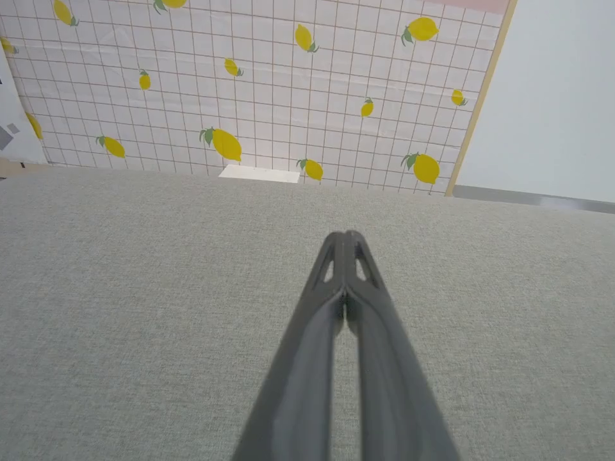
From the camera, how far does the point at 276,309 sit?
0.243 meters

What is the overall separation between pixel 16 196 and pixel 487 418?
0.499 m

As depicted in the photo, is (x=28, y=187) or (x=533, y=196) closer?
(x=28, y=187)

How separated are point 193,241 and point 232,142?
0.667m

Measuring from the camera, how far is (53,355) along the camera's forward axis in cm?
20.9

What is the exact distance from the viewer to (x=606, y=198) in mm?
1075

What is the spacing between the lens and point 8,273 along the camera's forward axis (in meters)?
0.264

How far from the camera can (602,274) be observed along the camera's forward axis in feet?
0.972

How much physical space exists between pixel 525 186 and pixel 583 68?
0.405m

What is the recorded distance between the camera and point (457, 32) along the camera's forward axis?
2.267ft

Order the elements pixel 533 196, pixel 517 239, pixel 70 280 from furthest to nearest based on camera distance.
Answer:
1. pixel 533 196
2. pixel 517 239
3. pixel 70 280

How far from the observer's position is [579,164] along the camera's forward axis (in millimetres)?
1013

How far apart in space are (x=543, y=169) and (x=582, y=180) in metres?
0.171

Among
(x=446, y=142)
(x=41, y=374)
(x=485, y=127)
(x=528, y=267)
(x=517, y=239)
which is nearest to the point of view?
(x=41, y=374)

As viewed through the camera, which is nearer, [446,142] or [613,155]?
[446,142]

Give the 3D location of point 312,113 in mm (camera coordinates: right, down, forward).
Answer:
(15, -318, 834)

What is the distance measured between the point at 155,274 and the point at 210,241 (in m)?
0.057

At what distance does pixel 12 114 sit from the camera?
36.10 inches

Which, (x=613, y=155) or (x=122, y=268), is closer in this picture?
(x=122, y=268)

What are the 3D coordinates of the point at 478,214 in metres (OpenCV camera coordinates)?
(0.222, -0.021, 0.388)

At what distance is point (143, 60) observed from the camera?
0.797 meters

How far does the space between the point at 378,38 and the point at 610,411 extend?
0.786 meters

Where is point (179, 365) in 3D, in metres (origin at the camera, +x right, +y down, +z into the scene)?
(-0.081, 0.086, 0.207)
